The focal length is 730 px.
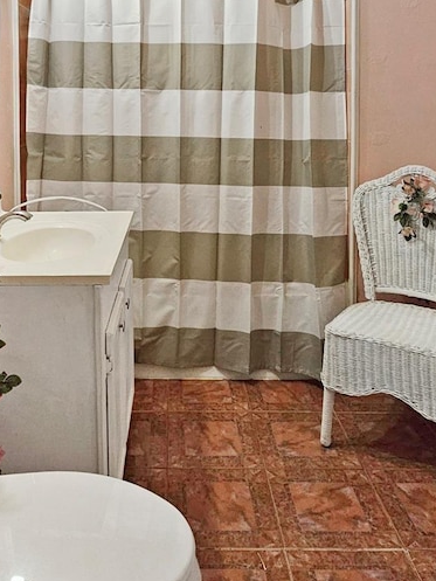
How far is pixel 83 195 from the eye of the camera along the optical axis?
10.3ft

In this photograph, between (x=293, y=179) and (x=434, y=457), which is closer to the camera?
(x=434, y=457)

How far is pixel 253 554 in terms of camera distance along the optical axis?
2.10 metres

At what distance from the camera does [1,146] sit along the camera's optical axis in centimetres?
285

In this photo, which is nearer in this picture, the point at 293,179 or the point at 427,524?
the point at 427,524

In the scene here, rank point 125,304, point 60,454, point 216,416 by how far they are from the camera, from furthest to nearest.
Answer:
point 216,416 > point 125,304 > point 60,454

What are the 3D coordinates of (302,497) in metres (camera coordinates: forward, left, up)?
(2.39, -0.26, -0.64)

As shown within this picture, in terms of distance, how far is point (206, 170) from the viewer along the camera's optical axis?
3124 mm

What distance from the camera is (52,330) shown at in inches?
75.0

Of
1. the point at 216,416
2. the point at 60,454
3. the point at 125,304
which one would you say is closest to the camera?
the point at 60,454

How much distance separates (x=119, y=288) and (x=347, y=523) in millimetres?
967

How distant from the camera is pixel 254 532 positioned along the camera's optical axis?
7.22 ft

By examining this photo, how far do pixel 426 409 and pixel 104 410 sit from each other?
3.61 feet

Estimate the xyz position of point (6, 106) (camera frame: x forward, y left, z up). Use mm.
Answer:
(2881, 861, 746)

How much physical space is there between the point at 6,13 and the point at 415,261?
1.86 metres

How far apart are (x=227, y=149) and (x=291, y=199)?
36 centimetres

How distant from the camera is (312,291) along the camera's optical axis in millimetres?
3224

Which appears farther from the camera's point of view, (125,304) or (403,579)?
(125,304)

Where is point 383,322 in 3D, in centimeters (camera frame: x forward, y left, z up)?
(265, -58, -11)

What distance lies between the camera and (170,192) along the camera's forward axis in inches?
124

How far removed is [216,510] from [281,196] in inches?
55.0

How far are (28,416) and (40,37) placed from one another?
1.73m

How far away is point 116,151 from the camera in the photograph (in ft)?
10.1
